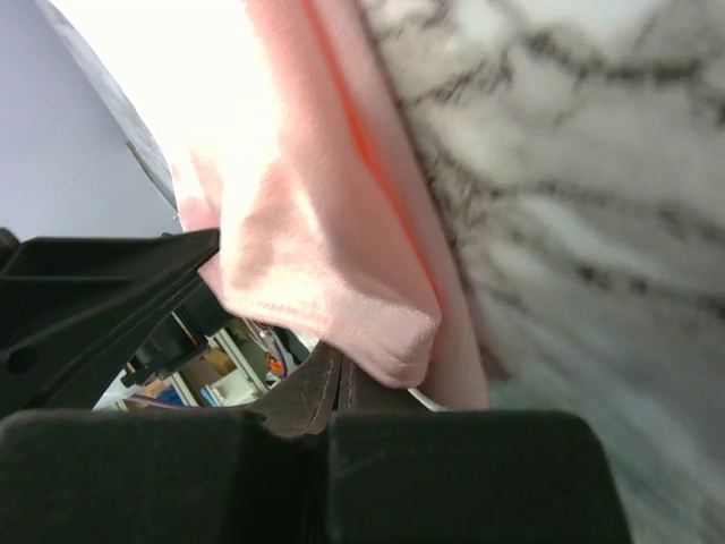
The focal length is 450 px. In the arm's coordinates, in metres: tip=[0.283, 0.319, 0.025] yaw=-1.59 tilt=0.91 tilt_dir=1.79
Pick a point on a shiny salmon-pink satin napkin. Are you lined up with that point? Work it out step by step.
Shiny salmon-pink satin napkin: at (265, 102)
Spot straight below the gripper: (370, 315)
Offset right in the image ≈ -0.012 m
Offset up in the image ≈ 0.088 m
Image right, in the arm's axes = (cos(yaw), sin(yaw)) = (cos(-1.59), sin(-1.59)) = (-0.019, -1.000)
Image up, in the arm's axes = (-sin(yaw), cos(yaw)) = (1.000, -0.019)
Move = offset right × image right + offset up × image up = -0.012 × (-0.019, -1.000) + 0.088 × (1.000, -0.019) = (0.088, 0.010) m
Goal = tip + move = (0.283, 0.319) + (0.088, 0.010) = (0.371, 0.329) m
Length of the move = √(0.088² + 0.010²) = 0.089 m
Lined up (within 0.02 m)? 0.089 ≥ 0.02, so no
